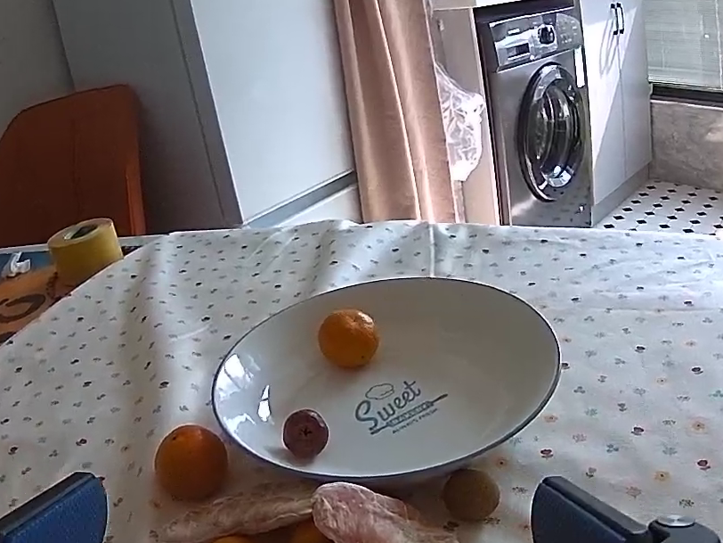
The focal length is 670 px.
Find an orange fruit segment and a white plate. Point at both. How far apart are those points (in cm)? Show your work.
Orange fruit segment: pixel (348, 336), depth ≈ 44.2 cm
White plate: pixel (462, 368), depth ≈ 42.4 cm
Offset across the image ≈ 7.6 cm
Depth offset = 44.2 − 42.4 = 1.8 cm
Distance = √(offset across the image² + depth offset²) = √(7.6² + 1.8²) = 7.8 cm
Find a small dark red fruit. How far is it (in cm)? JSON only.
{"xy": [304, 432], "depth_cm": 37.5}
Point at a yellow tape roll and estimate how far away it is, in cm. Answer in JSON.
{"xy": [85, 248], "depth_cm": 70.9}
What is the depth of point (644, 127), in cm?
251.5
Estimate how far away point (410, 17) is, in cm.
134.7
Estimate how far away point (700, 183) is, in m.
2.551
